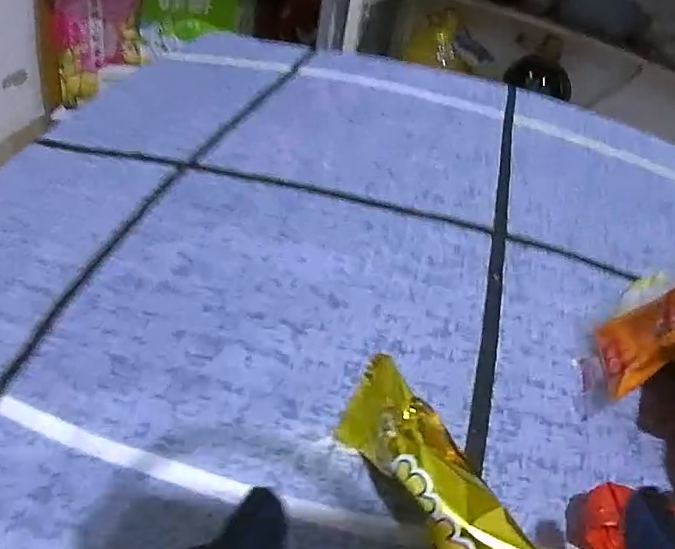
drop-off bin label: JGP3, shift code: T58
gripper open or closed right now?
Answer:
It looks open, with the two dark fingertips well apart at the bottom edge.
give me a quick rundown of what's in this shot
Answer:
A blue cloth-like surface with dark and white lines, a shiny yellow packet near the bottom, orange and red items at the right, and more colourful packages along the back.
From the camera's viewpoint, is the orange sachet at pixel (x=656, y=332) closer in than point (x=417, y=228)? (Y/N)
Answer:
Y.
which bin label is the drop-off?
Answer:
The drop-off bin label is JGP3.
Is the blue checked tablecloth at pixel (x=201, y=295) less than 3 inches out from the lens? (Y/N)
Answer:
N.
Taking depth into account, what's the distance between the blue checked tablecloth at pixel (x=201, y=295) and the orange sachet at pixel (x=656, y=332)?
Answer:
6.6 inches.
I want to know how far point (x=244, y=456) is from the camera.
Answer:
5.8 inches.
